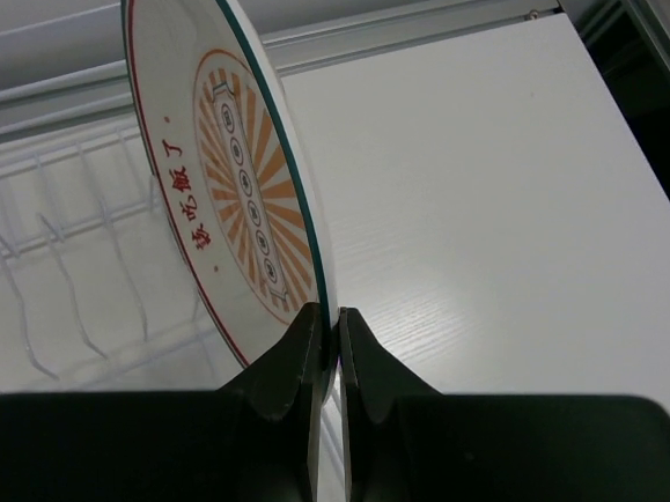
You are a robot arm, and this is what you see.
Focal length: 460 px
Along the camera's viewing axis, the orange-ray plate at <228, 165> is 18.9 cm out.
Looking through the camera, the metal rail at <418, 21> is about 44.9 cm away.
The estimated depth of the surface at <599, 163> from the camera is 43.3 cm.
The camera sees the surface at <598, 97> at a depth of 45.4 cm.
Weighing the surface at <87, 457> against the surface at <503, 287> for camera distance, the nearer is the surface at <87, 457>.
